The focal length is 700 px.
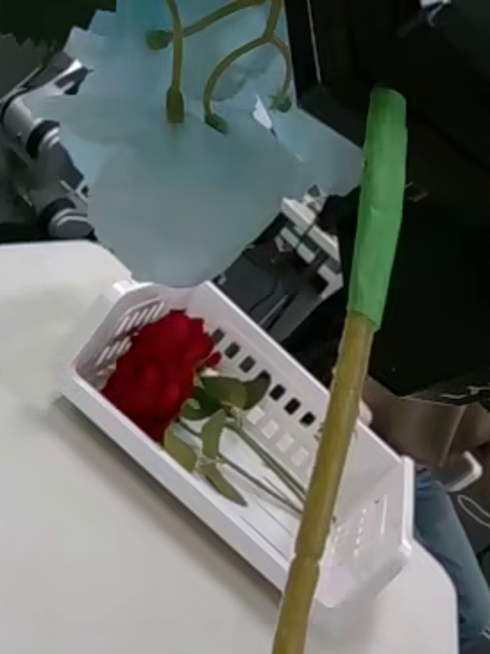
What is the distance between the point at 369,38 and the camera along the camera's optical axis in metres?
0.096

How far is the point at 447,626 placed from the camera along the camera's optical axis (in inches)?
33.31

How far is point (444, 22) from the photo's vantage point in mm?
92

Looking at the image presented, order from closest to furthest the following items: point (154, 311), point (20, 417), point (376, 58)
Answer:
1. point (376, 58)
2. point (20, 417)
3. point (154, 311)

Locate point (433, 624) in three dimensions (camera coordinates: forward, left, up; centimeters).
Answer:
(82.3, -23.3, -36.7)

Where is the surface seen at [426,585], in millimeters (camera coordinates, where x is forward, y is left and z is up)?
(896, -242, -344)

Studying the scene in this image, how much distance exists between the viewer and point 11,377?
637 millimetres

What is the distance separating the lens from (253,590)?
0.625m

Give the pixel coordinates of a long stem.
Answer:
(301, 622)

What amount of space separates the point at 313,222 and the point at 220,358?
6.602 feet

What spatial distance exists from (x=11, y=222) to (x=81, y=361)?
1.850 m

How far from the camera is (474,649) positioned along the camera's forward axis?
2652mm

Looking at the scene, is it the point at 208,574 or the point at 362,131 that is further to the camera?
the point at 208,574

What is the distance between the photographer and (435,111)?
0.336 ft

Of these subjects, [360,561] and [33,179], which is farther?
[33,179]

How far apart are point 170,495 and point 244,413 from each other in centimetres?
21.7

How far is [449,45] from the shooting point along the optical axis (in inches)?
3.69

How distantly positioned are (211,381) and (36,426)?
212mm
